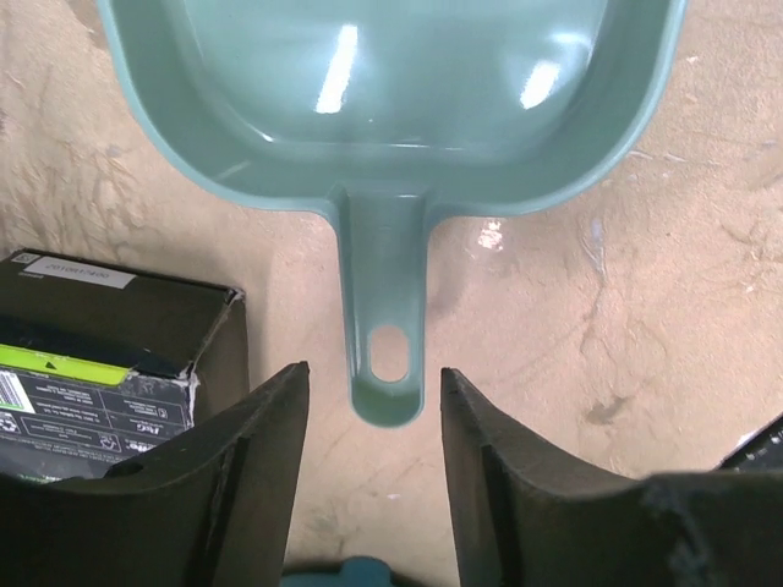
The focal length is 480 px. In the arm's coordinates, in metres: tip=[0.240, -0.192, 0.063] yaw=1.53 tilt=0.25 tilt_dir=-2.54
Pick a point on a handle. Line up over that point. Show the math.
Handle: pixel (382, 235)
Going straight down, the gripper lands at: (384, 332)
Gap right in the picture ≈ 0.000 m
Gap up in the picture ≈ 0.036 m
Picture right, in the arm's axes = (cos(yaw), sin(yaw)) = (cos(1.53), sin(1.53)) = (0.041, 0.999)
Picture up, in the arm's axes = (-sin(yaw), cos(yaw)) = (-0.999, 0.041)
Move = gap right * picture right + gap up * picture up = 0.000 * (0.041, 0.999) + 0.036 * (-0.999, 0.041) = (-0.036, 0.001) m
Goal = tip + move = (0.240, -0.192) + (-0.036, 0.001) = (0.204, -0.191) m
Length of the move = sqrt((-0.036)^2 + 0.001^2) = 0.036 m
Lined up before the move (within 0.02 m)? 0.036 >= 0.02, so no
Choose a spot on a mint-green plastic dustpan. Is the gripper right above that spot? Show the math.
Mint-green plastic dustpan: pixel (389, 119)
Going straight down, the gripper lands at: (384, 332)
Gap right in the picture ≈ -0.003 m
Gap up in the picture ≈ 0.063 m
Picture right, in the arm's axes = (cos(yaw), sin(yaw)) = (cos(1.53), sin(1.53)) = (0.041, 0.999)
Picture up, in the arm's axes = (-sin(yaw), cos(yaw)) = (-0.999, 0.041)
Move = gap right * picture right + gap up * picture up = -0.003 * (0.041, 0.999) + 0.063 * (-0.999, 0.041) = (-0.063, 0.000) m
Goal = tip + move = (0.240, -0.192) + (-0.063, 0.000) = (0.177, -0.192) m
Length of the move = sqrt((-0.063)^2 + 0.000^2) = 0.063 m
Lined up (within 0.02 m)? 0.063 >= 0.02, so no
